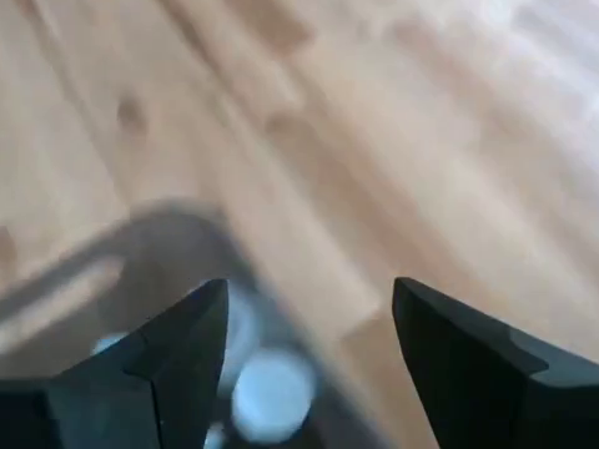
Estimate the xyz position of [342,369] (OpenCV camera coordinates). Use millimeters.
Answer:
(21, 72, 203)

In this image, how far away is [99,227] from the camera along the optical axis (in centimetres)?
23.8

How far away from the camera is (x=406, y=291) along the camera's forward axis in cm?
9.7

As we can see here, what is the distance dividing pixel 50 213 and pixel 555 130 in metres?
0.326

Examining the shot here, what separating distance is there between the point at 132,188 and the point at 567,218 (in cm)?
26.0

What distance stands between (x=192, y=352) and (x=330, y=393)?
142 millimetres

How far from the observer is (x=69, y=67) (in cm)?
29.8

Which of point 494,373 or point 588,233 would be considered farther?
point 588,233

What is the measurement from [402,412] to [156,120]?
0.764 ft

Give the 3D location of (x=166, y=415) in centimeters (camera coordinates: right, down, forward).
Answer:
(-2.1, 3.0, 6.2)

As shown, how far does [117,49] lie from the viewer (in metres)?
0.306

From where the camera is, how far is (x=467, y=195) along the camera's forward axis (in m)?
0.247

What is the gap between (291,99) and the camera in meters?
0.281

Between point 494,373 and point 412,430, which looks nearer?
point 494,373

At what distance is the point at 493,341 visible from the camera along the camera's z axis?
70 mm

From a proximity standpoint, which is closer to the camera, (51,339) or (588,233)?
(51,339)

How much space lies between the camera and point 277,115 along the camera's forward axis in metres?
0.275
